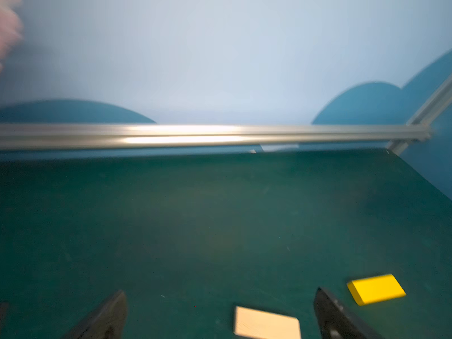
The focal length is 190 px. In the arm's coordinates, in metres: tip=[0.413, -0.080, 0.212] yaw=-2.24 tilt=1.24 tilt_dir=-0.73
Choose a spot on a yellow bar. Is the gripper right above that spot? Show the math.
Yellow bar: pixel (378, 288)
Spot straight below the gripper: (195, 331)
Gap right in the picture: about 0.290 m
Gap up in the picture: about 0.053 m
Picture right, in the arm's axes = (cos(yaw), sin(yaw)) = (cos(-2.24), sin(-2.24)) = (-0.620, -0.784)
Picture up, in the arm's axes = (-sin(yaw), cos(yaw)) = (0.784, -0.620)
Move = gap right * picture right + gap up * picture up = 0.290 * (-0.620, -0.784) + 0.053 * (0.784, -0.620) = (-0.138, -0.260) m
Goal = tip + move = (0.413, -0.080) + (-0.138, -0.260) = (0.275, -0.340) m
Length of the move = sqrt((-0.138)^2 + (-0.260)^2) = 0.294 m
Lined up (within 0.02 m)? 0.294 >= 0.02, so no
